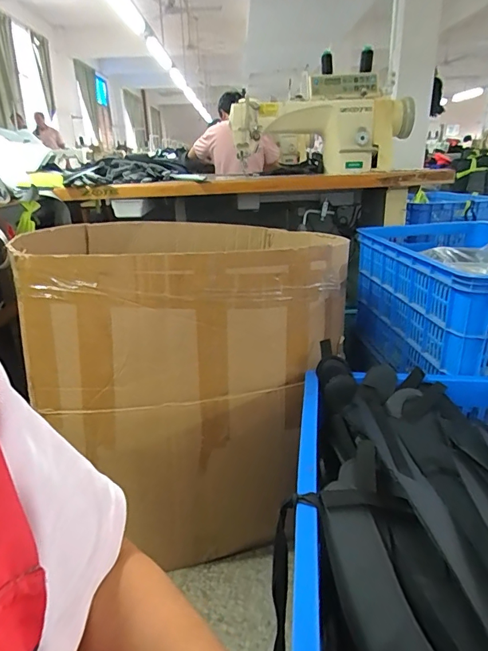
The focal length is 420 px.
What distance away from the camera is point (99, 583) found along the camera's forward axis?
11.54 inches

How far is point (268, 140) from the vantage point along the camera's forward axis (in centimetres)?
245.6

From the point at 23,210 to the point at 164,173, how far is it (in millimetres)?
459

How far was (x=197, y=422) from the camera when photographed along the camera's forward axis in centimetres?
75.7

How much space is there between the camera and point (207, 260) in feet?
2.235

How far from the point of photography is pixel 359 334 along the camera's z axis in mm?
1237

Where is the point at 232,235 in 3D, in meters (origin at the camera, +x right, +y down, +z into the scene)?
(-0.035, -0.266, 1.232)

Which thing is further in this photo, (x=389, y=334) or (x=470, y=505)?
(x=389, y=334)

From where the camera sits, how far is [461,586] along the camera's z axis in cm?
46.1

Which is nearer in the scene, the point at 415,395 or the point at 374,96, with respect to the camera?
the point at 415,395

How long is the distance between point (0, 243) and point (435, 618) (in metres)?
0.920

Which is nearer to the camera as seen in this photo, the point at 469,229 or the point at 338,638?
the point at 338,638

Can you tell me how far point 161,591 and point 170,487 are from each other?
46.4 centimetres

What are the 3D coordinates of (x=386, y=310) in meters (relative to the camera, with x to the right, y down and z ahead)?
(0.370, -0.039, 1.085)

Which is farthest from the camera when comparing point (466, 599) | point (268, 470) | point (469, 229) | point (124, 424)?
point (469, 229)

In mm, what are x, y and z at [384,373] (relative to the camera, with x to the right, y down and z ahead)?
(258, 89, 769)

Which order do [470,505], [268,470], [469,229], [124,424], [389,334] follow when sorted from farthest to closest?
[469,229] → [389,334] → [268,470] → [124,424] → [470,505]

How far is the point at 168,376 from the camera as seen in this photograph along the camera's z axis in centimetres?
72.5

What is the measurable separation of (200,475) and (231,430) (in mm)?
101

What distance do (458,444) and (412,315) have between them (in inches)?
14.48

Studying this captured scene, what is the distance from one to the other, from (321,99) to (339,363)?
930mm

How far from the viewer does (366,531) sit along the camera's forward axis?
0.506 meters

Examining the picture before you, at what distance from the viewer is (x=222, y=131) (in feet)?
7.626
